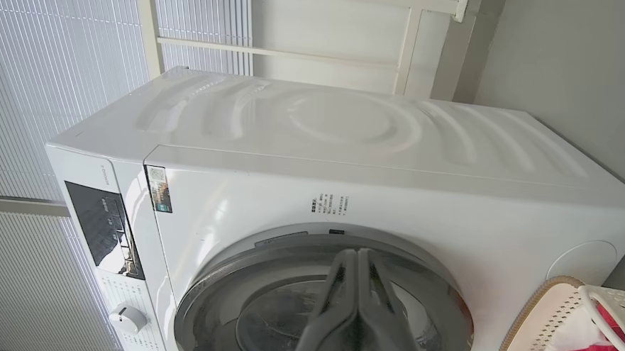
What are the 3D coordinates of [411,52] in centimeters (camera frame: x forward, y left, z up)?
(114.4, -32.2, 40.1)

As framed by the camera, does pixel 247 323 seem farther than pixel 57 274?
No

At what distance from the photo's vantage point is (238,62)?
122.2 cm

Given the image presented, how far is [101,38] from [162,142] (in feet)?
2.980

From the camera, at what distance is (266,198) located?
45.2 cm

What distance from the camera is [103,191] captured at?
484 mm

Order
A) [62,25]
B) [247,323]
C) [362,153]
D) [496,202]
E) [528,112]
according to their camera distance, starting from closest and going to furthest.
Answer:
[496,202] → [362,153] → [247,323] → [528,112] → [62,25]

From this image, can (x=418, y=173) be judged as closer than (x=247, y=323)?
Yes

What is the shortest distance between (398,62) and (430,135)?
0.691m

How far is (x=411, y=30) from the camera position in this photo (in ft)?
3.634

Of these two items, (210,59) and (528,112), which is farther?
(210,59)

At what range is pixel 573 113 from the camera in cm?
64.9

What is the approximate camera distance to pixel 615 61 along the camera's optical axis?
1.809 ft

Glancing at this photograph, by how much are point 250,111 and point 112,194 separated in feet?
0.789

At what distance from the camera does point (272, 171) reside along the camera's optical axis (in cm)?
44.1

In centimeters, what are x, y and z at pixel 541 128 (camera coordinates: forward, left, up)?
(64.6, -44.5, 9.3)

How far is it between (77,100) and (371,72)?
101.5 centimetres

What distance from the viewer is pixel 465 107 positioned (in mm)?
733

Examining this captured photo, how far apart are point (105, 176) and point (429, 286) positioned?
17.58 inches

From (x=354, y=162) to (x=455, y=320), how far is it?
0.881 feet

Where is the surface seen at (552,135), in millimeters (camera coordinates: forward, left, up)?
(621, -452, 78)

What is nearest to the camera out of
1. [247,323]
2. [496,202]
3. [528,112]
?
[496,202]

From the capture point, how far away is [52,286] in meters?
1.711
